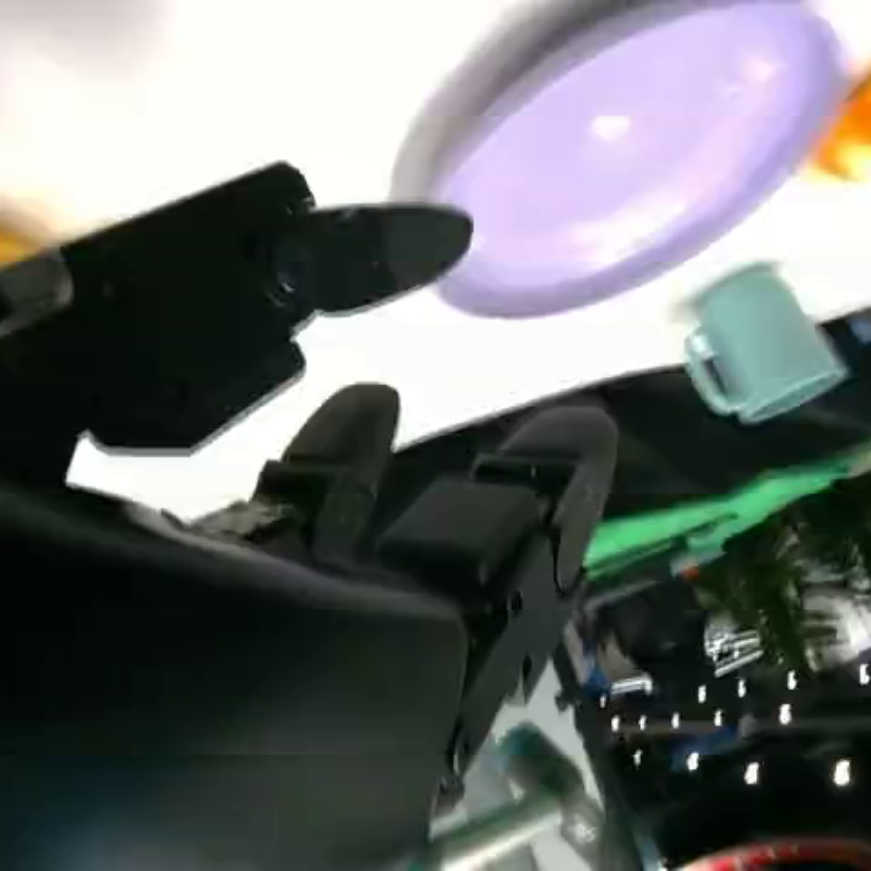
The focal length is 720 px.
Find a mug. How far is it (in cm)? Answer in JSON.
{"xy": [753, 347], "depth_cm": 51.1}
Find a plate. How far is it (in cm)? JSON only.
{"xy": [645, 153], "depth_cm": 33.3}
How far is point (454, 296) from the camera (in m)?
0.354
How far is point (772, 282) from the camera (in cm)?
52.3
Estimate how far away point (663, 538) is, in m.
1.126
